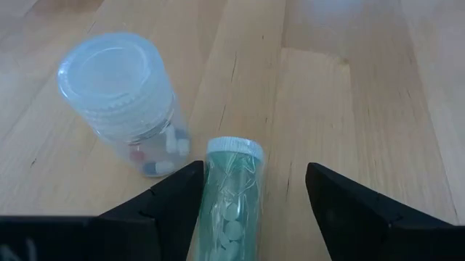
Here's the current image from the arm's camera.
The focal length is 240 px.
Question: Give the two-axis move, ignoring depth, that centers the gripper on the small whitish medicine bottle located at (113, 79). I need it in centimeters.
Answer: left: 4.5; up: 4.7

Question: Distance from the end of the fingers to the white lid located at (235, 144), please. I need it in centimeters. Number only.
Answer: 1.9

